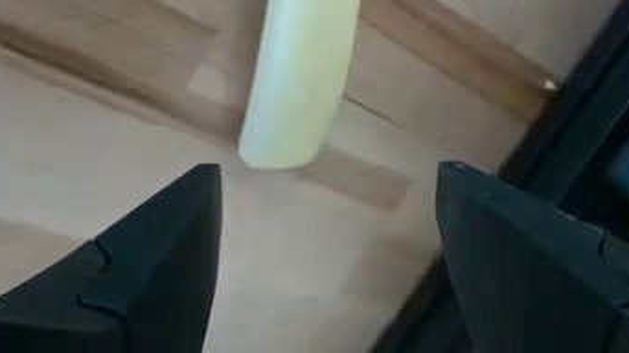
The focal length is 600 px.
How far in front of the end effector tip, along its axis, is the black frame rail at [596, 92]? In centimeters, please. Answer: 5.2 centimetres
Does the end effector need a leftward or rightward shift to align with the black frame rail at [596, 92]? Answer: right
